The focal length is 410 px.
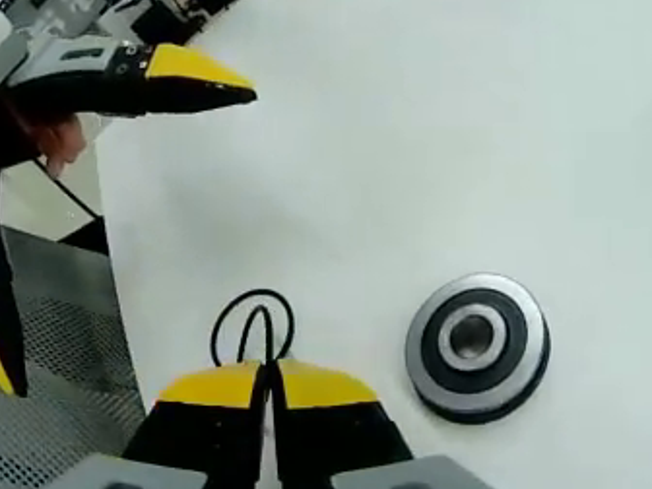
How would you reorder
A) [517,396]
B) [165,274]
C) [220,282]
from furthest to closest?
[165,274] > [220,282] > [517,396]

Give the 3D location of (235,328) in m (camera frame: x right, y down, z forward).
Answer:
(-0.040, 0.039, 0.182)

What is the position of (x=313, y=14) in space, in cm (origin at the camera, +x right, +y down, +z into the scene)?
(-0.6, -20.4, 32.9)

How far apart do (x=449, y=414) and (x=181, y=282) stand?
161 mm

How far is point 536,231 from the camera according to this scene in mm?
134

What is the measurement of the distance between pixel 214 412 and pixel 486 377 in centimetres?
7.0

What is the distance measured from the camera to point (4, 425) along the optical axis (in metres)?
0.14

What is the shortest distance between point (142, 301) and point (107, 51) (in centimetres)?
14.4

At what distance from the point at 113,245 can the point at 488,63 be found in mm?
281

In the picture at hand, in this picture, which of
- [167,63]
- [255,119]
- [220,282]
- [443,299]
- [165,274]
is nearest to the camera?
[443,299]

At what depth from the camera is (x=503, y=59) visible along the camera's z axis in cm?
18.3

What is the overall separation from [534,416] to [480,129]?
0.12 m

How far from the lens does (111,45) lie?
0.15 meters

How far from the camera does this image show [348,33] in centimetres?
27.6

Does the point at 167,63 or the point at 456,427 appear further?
the point at 167,63

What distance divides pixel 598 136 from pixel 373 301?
4.38 inches

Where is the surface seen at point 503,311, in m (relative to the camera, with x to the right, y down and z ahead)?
(0.050, 0.020, 0.109)

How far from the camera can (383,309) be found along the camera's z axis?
0.497 feet

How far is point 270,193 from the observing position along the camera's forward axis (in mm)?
222

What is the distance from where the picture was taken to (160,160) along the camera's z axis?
0.32 m

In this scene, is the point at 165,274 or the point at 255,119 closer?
the point at 165,274

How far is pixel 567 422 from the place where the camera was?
0.10 meters

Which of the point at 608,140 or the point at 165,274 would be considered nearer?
the point at 608,140
